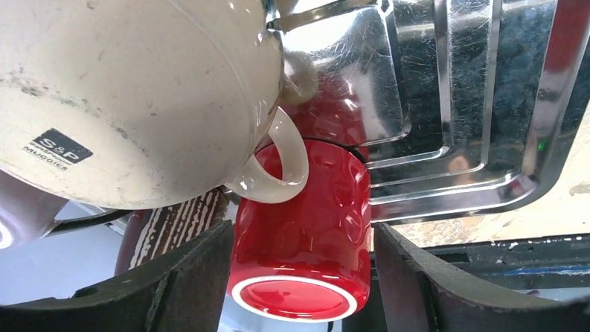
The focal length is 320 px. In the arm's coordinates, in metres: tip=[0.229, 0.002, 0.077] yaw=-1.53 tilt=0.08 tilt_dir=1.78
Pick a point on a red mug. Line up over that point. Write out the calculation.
Red mug: at (298, 281)
Going straight down, the gripper lands at: (316, 129)
Error right in the picture ≈ -0.001 m
Error up in the picture ≈ -0.022 m
Picture right, in the arm's axes = (cos(yaw), sin(yaw)) = (cos(-1.53), sin(-1.53)) = (0.041, -0.999)
Picture up, in the arm's axes = (-sin(yaw), cos(yaw)) = (0.999, 0.041)
Move = error right × picture right + error up × picture up = -0.001 × (0.041, -0.999) + (-0.022) × (0.999, 0.041) = (-0.022, 0.000) m
Target = tip + move = (0.229, 0.002) + (-0.022, 0.000) = (0.207, 0.002) m
Length of the move = √((-0.022)² + 0.000²) = 0.022 m
Lined up before the move (within 0.02 m)? 0.022 ≥ 0.02, so no
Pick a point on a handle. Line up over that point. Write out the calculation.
Handle: at (255, 184)
Going straight down, the gripper lands at: (316, 129)
Error right in the picture ≈ -0.019 m
Error up in the picture ≈ 0.025 m (measured parallel to the ground, though from here the point appears below the landing spot)
Picture right, in the arm's axes = (cos(yaw), sin(yaw)) = (cos(-1.53), sin(-1.53)) = (0.041, -0.999)
Picture up, in the arm's axes = (-sin(yaw), cos(yaw)) = (0.999, 0.041)
Move = error right × picture right + error up × picture up = -0.019 × (0.041, -0.999) + 0.025 × (0.999, 0.041) = (0.024, 0.020) m
Target = tip + move = (0.229, 0.002) + (0.024, 0.020) = (0.253, 0.022) m
Length of the move = √(0.024² + 0.020²) = 0.031 m
Lined up before the move (within 0.02 m)? 0.031 ≥ 0.02, so no
